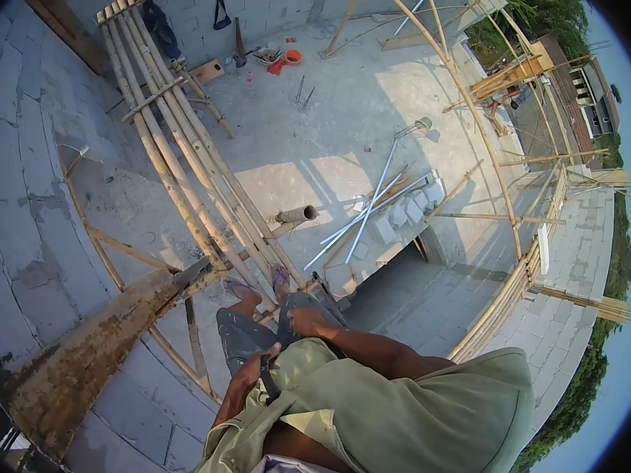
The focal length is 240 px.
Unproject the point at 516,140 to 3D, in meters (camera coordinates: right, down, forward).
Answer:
(4.978, -2.322, 4.060)

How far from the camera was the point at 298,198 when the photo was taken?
2952mm

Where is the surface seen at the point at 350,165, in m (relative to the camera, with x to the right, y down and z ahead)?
(0.471, -0.938, 3.092)

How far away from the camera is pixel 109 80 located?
1.324 meters

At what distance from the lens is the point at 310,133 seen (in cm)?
298.4

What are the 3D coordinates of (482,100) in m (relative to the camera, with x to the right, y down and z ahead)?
(3.845, -3.032, 3.886)

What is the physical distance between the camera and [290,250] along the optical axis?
2950 millimetres

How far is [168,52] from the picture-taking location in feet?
5.094

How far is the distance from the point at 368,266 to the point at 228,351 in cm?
282.6

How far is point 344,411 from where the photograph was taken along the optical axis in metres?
0.204

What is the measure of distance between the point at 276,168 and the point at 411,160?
2.015 meters

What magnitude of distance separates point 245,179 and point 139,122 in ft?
5.984

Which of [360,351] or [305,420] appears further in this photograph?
[360,351]

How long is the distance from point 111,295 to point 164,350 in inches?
11.89

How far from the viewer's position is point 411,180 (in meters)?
3.248

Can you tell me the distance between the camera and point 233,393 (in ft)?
1.431

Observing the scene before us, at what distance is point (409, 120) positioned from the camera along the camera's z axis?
3.384m

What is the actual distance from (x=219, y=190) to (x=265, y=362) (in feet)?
3.377

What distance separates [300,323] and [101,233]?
948 millimetres
